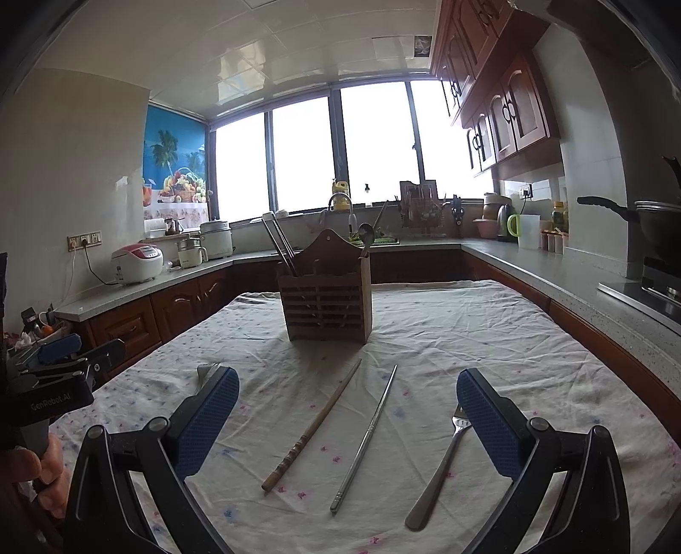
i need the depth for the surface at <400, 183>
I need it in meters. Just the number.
1.79
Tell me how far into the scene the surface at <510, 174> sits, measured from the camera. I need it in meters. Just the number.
1.44
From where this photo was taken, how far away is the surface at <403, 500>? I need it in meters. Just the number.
0.15
